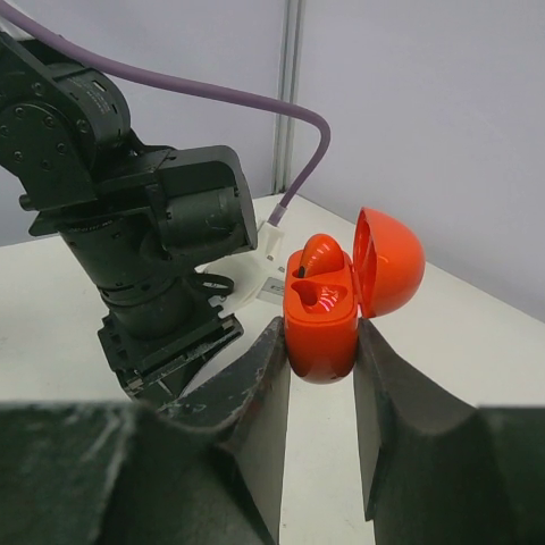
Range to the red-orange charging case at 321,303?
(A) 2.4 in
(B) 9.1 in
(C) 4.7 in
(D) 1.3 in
C
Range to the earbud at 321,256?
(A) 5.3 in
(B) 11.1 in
A
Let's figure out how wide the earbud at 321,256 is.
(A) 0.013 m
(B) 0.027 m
A
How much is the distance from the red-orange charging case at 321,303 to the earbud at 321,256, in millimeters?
20 mm
